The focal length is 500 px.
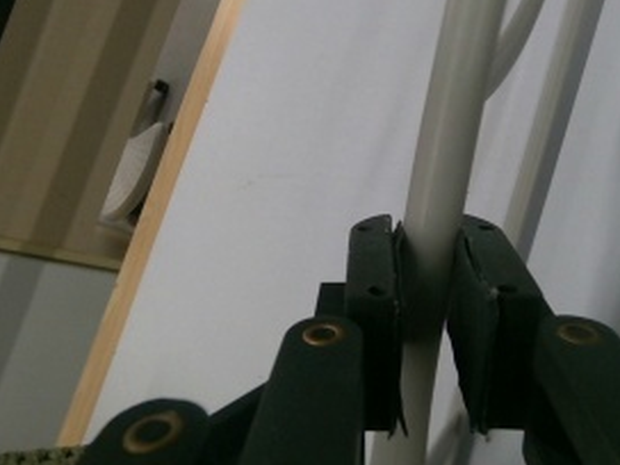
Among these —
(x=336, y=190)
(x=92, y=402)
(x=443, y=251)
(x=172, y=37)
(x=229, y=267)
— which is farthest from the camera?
(x=172, y=37)

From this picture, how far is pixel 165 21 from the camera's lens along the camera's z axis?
138.1 cm

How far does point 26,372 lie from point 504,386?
1.45 m

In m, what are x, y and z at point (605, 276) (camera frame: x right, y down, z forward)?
(0.091, 0.014, 0.143)

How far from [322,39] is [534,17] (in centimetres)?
14.1

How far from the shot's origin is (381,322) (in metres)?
0.08

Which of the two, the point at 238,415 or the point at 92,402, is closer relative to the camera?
the point at 238,415

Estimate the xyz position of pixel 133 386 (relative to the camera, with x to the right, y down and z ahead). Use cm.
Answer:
(-11.8, 10.5, 35.2)

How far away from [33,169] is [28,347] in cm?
43.5

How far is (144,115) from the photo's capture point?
6.878 feet

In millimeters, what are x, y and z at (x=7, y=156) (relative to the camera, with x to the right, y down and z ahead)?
(-697, -179, 1231)

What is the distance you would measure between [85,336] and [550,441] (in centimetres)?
146.0

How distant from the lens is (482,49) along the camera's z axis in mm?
78

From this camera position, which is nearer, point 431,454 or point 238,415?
point 238,415

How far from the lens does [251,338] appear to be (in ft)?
0.88

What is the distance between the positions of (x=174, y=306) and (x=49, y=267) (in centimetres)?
110.7

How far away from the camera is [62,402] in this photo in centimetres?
135.6

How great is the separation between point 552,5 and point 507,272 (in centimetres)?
15.2

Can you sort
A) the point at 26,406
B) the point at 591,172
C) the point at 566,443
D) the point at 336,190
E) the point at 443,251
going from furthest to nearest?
the point at 26,406
the point at 336,190
the point at 591,172
the point at 443,251
the point at 566,443

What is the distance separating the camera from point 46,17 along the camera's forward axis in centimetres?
122.4

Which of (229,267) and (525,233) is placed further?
(229,267)

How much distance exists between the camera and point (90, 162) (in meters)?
1.34

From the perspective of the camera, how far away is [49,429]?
1.35m
